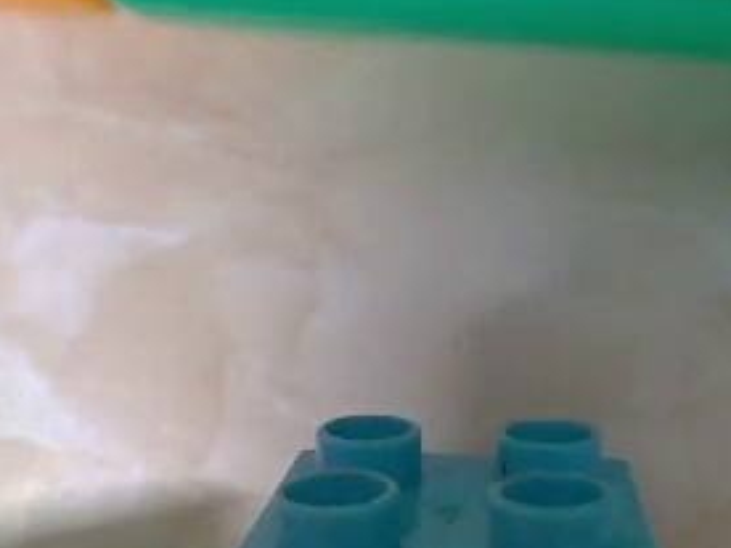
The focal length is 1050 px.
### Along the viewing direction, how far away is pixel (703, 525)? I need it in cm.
about 11.3 centimetres

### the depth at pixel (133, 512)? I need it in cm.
about 13.0 centimetres

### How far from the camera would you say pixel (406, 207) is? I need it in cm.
about 11.9 centimetres

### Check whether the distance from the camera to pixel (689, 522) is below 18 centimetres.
yes

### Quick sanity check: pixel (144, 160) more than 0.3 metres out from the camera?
no

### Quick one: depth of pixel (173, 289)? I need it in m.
about 0.127 metres

